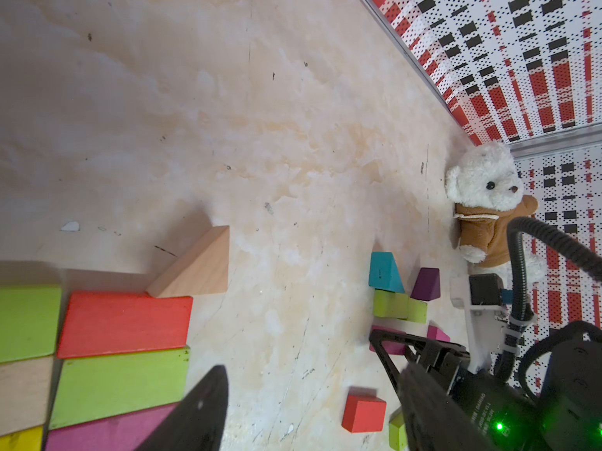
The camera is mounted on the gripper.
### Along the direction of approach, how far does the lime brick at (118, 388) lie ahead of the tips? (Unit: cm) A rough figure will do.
3

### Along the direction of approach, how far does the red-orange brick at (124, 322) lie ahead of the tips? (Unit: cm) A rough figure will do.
4

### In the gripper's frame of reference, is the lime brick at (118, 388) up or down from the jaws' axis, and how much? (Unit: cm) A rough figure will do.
5 down

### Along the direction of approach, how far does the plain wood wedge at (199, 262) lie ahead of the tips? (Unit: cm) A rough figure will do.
7

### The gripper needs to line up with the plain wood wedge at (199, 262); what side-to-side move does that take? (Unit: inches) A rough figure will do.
3 left

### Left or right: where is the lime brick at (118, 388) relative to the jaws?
left

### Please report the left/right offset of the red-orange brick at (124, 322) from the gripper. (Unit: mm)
104 left

